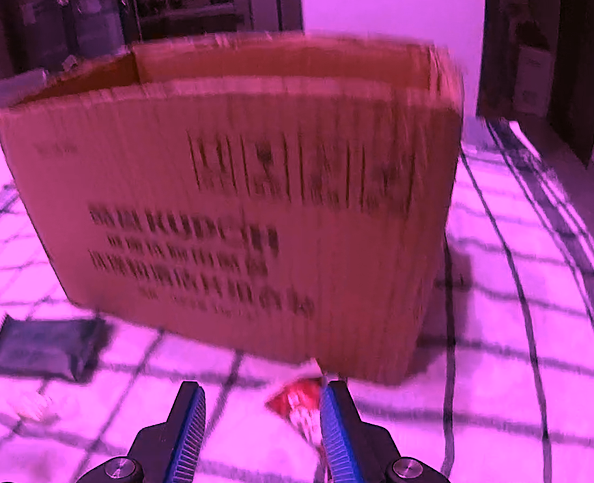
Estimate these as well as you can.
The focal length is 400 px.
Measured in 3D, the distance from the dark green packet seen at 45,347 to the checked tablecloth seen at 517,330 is 31 centimetres.
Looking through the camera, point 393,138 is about 12 centimetres away.
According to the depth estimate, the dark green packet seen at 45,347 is 22 centimetres from the camera.
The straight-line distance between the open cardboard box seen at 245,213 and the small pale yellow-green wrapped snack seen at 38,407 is 17 centimetres.
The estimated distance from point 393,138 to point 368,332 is 9 centimetres.
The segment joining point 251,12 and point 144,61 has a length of 137 centimetres.
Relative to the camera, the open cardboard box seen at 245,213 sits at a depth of 16 centimetres.
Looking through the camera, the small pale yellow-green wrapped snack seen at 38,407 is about 18 centimetres away.
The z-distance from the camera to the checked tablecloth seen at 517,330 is 23 centimetres.
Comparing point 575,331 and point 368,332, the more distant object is point 575,331.
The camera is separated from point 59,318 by 24 centimetres.
